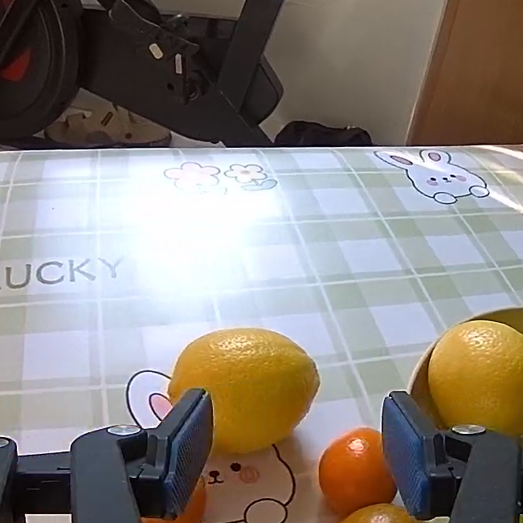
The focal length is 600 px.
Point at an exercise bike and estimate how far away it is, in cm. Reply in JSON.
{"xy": [22, 35], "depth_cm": 101.0}
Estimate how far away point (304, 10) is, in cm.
122.2
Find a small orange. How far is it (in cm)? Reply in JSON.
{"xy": [353, 467], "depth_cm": 23.4}
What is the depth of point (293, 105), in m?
1.312
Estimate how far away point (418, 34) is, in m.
1.237
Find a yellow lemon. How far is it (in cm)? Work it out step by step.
Location: (259, 380)
Edge pixels: (201, 336), (290, 432)
Span in pixels = √((290 − 201)² + (432 − 336)²) = 131 px
Physical span ≈ 5.5 cm
Distance = focal length × physical span / span in pixels = 600 × 5.5 / 131 = 25.2 cm
